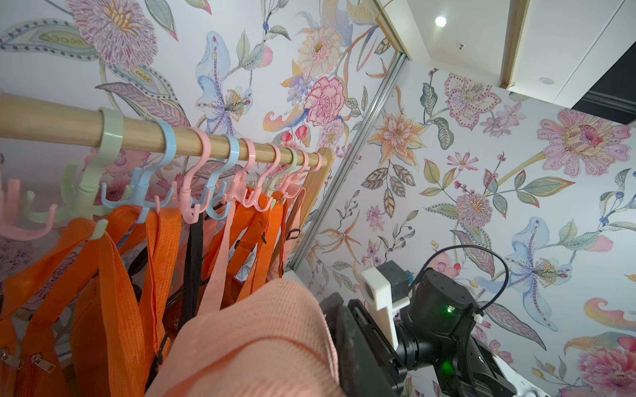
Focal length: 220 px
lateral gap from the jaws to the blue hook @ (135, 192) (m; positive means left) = 0.20
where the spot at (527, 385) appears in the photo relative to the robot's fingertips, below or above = below
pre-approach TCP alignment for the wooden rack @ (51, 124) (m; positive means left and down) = (0.19, -0.06)
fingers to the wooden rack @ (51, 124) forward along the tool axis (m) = 0.10
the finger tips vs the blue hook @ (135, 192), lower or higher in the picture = lower
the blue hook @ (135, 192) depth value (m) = 0.25
